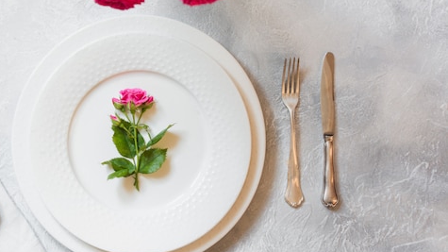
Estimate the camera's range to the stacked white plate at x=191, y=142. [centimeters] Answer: 103.5
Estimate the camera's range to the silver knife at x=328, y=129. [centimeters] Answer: 104.0
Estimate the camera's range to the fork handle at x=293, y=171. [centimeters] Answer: 104.4
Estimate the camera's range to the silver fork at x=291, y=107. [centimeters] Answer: 104.2
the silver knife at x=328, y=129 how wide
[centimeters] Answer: 1.4
